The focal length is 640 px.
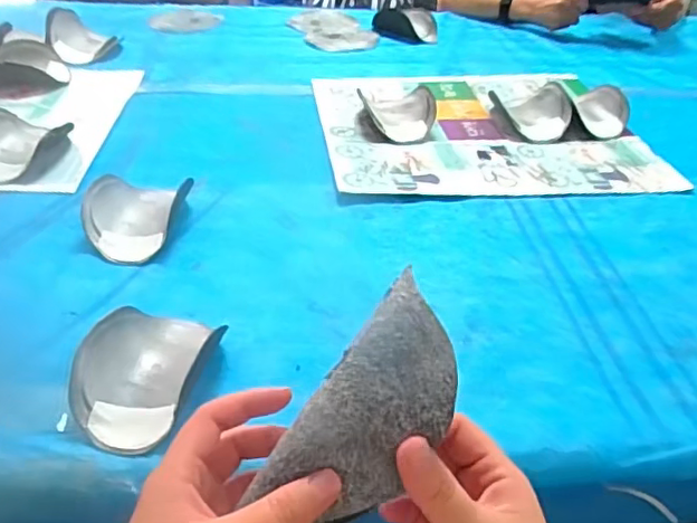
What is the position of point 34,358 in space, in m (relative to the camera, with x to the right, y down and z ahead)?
(-0.281, 0.086, 0.568)

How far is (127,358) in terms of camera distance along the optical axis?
1.688ft

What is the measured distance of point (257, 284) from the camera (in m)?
0.643

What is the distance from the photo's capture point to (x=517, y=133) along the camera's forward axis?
92.8 cm

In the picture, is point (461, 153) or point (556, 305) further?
point (461, 153)

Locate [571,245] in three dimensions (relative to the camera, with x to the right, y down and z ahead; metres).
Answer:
(0.251, -0.018, 0.716)

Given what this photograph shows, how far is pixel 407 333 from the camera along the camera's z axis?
0.301 metres

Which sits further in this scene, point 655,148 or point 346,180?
point 655,148

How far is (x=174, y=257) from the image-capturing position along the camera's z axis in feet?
2.197

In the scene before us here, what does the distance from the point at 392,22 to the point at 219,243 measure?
2.542 feet

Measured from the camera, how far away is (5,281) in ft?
2.115

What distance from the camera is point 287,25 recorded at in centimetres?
132.7

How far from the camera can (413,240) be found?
70.3cm

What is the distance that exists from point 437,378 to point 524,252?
44.5 centimetres

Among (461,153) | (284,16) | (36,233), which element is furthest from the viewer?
(284,16)

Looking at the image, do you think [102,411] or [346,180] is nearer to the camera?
[102,411]

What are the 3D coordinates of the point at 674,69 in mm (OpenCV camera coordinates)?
(601, -353, 1174)

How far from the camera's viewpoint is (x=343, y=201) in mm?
777

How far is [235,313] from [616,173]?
1.801ft

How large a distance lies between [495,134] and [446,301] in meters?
0.403

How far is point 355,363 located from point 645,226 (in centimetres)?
57.3

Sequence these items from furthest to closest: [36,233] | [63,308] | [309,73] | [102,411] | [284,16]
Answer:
[284,16] → [309,73] → [36,233] → [63,308] → [102,411]

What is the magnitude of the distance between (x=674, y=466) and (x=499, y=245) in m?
0.290
